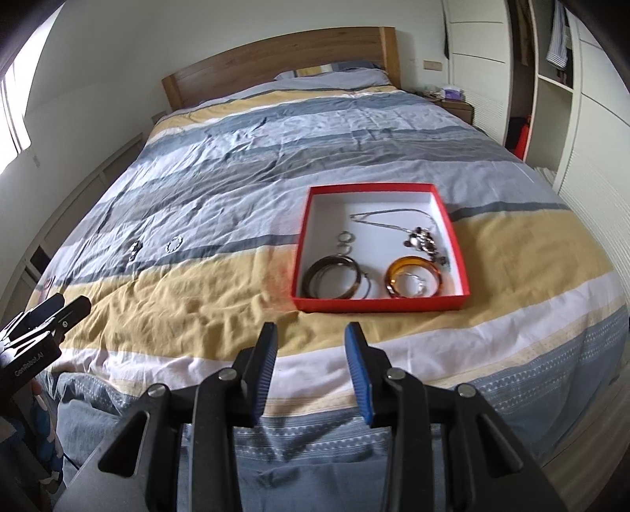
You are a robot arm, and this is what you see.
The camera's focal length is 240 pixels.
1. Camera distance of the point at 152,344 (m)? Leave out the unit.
0.271
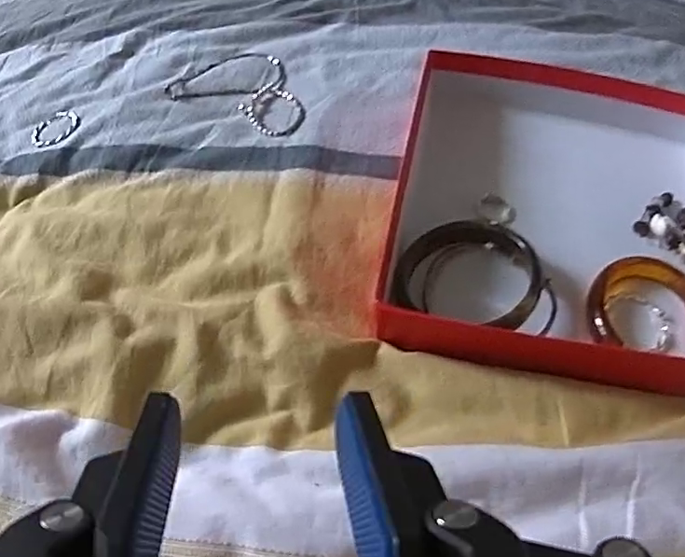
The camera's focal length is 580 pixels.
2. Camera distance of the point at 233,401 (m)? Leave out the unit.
0.252
